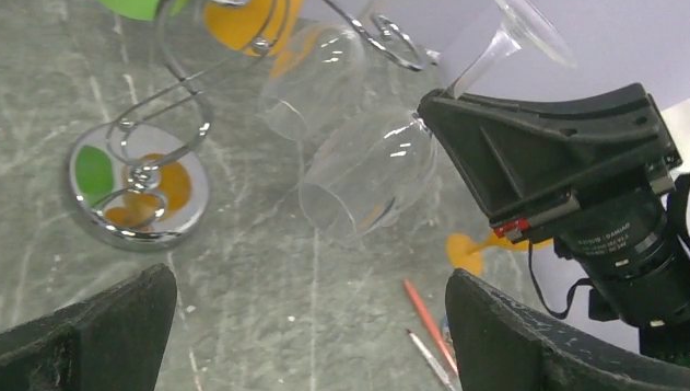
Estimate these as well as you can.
The camera is separated from point (235, 355) by 458 millimeters.
The straight-line distance between point (235, 355) and point (193, 196) is 171 millimeters.
Seen from the camera, point (193, 196) lies at a depth of 499 millimeters.
Comparing point (402, 219) with point (559, 174), the object at greater depth is point (402, 219).
Along the depth axis, point (211, 320) lies beyond point (57, 345) by 378 millimeters.
Point (486, 31) is at a depth of 936 millimeters.
The distance from point (57, 345) to point (486, 31) is 976 millimeters.
